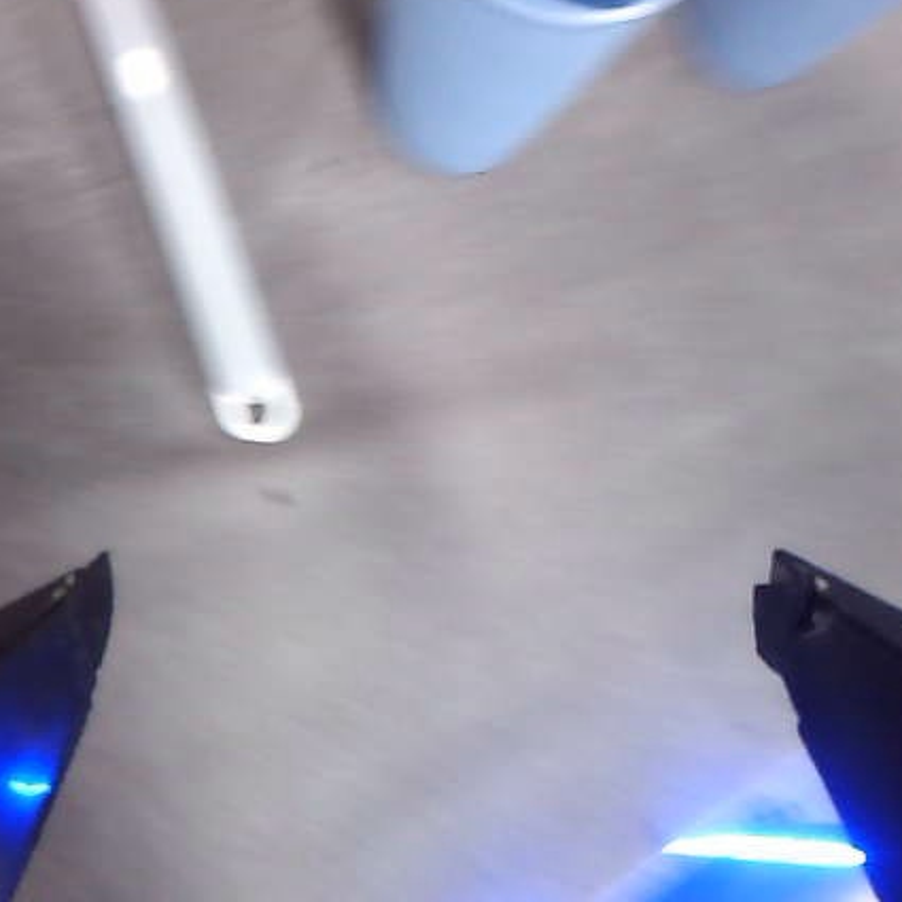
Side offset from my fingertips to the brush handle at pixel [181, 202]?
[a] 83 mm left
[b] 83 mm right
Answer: [a]
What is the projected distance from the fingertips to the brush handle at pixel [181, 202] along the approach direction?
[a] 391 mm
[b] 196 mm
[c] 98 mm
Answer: [b]
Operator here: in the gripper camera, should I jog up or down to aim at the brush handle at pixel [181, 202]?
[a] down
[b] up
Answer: [b]
